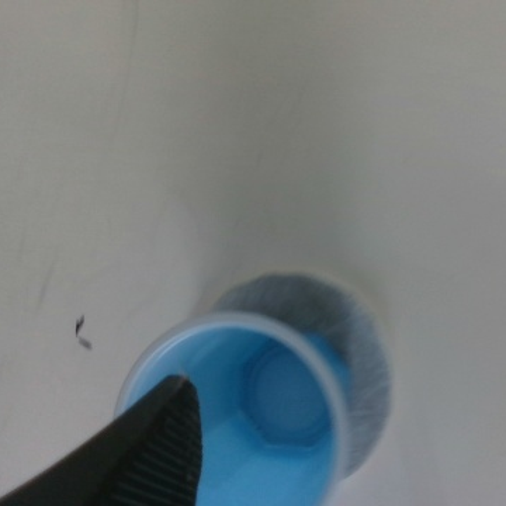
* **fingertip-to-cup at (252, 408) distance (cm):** 15.3
